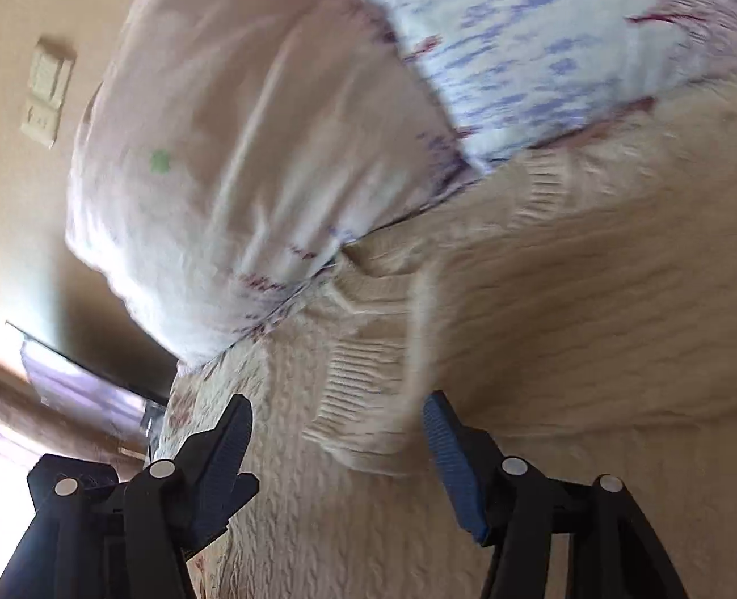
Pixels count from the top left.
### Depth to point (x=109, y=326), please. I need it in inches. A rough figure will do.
29 in

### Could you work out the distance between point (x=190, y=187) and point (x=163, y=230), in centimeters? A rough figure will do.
6 cm

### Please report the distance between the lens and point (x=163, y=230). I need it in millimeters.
293 mm

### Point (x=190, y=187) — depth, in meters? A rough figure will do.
0.27 m

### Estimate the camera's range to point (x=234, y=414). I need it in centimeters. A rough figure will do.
10 cm

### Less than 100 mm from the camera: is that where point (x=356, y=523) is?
no

